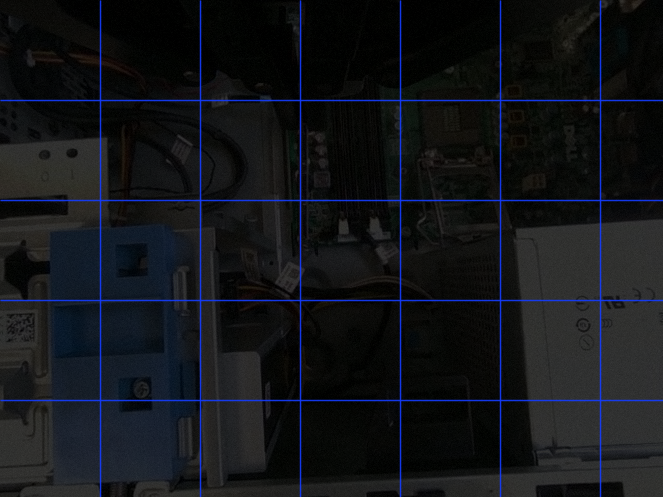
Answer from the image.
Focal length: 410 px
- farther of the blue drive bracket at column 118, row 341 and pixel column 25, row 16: The blue drive bracket at column 118, row 341
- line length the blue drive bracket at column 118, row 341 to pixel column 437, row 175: 0.227 metres
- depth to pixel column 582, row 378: 0.140 metres
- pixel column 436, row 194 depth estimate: 0.280 metres
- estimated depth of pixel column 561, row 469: 0.131 metres
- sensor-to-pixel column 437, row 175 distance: 0.289 metres
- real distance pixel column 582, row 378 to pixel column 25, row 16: 0.182 metres
